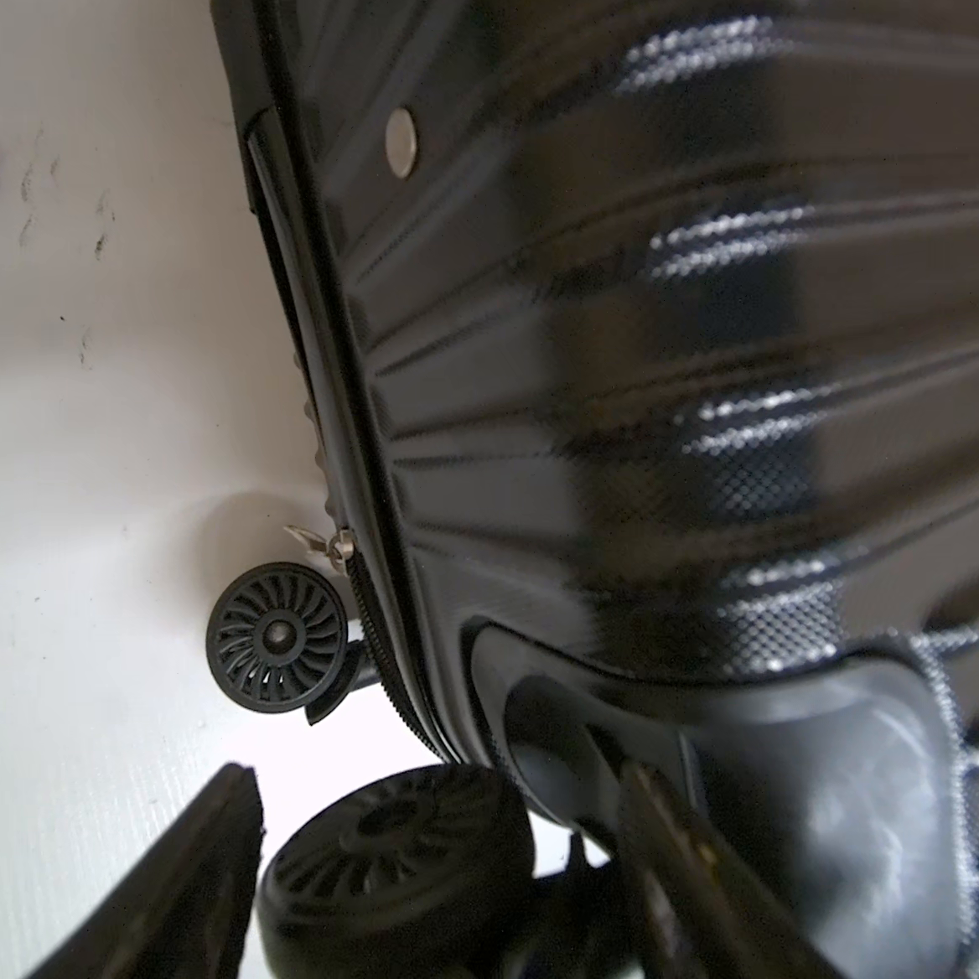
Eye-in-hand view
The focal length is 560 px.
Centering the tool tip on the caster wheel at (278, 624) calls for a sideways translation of 6cm left.
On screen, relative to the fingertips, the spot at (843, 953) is lower.
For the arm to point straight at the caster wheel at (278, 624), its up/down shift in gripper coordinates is 7cm down.
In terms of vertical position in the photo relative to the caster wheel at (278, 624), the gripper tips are further down.
